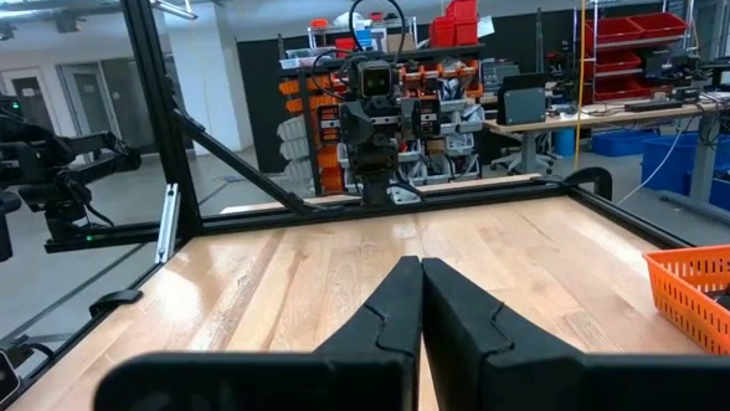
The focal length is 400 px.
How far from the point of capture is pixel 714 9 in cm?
362.2

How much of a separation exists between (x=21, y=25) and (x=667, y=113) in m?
5.467

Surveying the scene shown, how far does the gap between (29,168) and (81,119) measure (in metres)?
4.418

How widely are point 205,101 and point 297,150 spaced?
2300mm

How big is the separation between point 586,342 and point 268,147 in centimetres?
350.5

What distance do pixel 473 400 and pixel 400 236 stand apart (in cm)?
60.8

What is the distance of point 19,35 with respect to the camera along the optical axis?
13.295 feet

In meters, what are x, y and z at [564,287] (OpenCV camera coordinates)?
(0.230, 0.094, 0.461)

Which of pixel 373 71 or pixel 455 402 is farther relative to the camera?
pixel 373 71

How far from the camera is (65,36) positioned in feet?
13.506

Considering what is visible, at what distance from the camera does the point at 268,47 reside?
353.8cm

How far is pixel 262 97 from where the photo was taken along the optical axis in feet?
11.741

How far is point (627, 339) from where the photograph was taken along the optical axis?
1.192ft

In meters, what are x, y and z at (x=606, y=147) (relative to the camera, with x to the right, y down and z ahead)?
(2.208, -0.534, 3.627)

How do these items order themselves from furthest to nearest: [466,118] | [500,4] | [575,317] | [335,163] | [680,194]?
[500,4] > [680,194] > [335,163] > [466,118] > [575,317]

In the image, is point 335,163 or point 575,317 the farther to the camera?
point 335,163

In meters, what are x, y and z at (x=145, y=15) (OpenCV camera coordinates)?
(-0.362, -0.314, 0.674)

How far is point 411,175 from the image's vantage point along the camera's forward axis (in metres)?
2.208

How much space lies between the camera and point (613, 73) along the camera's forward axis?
292.8cm

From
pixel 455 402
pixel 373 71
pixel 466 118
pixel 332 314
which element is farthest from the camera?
pixel 466 118

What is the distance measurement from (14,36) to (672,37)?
5.831 metres

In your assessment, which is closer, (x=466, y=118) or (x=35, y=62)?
(x=466, y=118)

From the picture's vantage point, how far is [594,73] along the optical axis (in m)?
2.944
